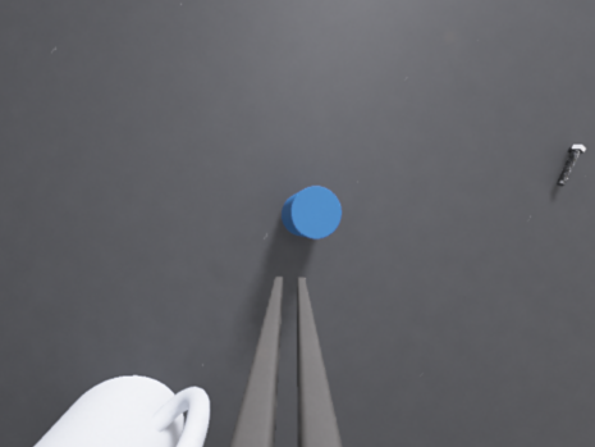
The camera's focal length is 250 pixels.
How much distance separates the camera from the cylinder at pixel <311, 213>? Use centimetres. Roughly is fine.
14 centimetres
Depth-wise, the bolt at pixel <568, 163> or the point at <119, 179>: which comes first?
the point at <119, 179>
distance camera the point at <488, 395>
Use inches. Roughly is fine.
9 inches
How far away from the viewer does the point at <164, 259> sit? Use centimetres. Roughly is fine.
16 centimetres
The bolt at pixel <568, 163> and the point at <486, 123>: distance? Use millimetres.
92 millimetres
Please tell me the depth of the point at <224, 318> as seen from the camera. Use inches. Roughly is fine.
7 inches
